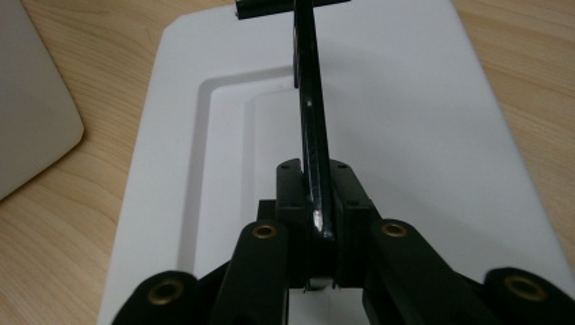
Query: Looking at this photo, what's the depth of point 30,239? (in millimeters)
Result: 184 millimetres
Query: Need to know the nearer one: point 34,69 or point 238,221.
Result: point 238,221
Query: Estimate the distance between the camera and point 45,109. (in millimeters)
Result: 170 millimetres
Query: How much further away from here is point 270,83 than point 209,191? (in millimeters)
Result: 27 millimetres
Query: Estimate the real-world distance between point 48,163 and point 45,109. (in millimeters)
Result: 44 millimetres
Query: Distance of point 48,163 from the lens? (in millimeters)
Result: 194 millimetres
